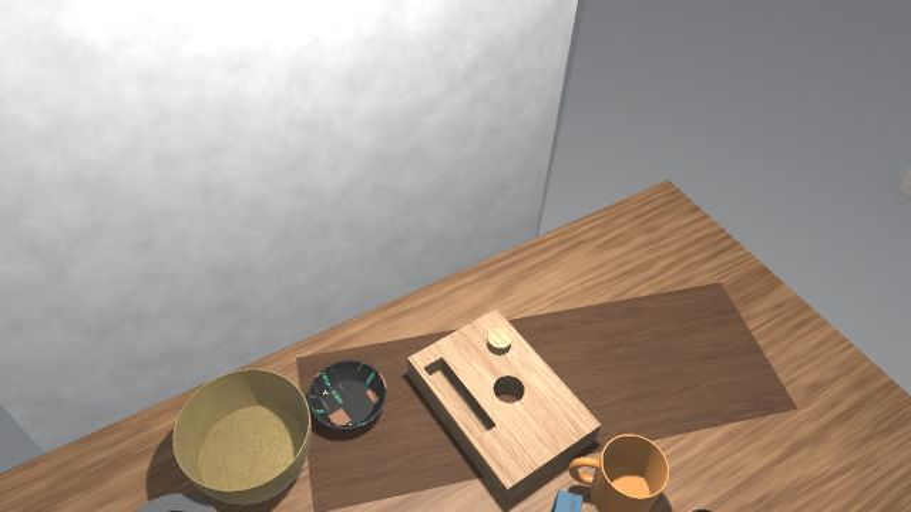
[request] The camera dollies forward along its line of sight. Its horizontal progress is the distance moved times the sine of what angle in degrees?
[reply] 41
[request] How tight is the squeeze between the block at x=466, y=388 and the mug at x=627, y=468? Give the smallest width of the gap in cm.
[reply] 1.7
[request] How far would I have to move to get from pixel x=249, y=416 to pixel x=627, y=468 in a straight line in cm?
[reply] 44.8
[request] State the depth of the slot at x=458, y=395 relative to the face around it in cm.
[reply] 2.8
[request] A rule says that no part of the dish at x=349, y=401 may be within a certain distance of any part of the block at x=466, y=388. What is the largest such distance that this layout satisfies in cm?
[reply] 3.4
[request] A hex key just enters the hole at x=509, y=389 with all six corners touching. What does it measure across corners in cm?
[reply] 3.7
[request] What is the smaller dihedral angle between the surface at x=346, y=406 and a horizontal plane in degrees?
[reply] 0
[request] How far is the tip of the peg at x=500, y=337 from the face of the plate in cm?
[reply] 1.6
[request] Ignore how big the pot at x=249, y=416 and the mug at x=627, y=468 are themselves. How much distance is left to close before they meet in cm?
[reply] 28.6
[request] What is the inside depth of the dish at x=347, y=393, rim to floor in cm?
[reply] 2.1
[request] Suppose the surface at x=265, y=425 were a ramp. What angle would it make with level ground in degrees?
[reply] 0
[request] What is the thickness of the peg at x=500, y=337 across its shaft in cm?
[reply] 3.0
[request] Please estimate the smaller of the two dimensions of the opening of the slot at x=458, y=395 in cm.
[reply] 2.8
